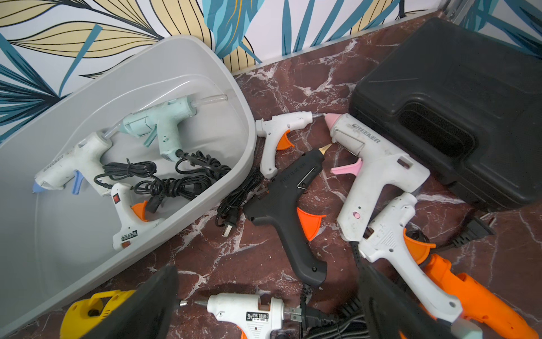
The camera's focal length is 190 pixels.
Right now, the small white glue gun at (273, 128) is 26.4 cm from the gripper tips.
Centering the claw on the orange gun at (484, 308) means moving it 23.9 cm right and 13.6 cm down.
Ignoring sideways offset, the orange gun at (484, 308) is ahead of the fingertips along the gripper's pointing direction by 6.2 cm.
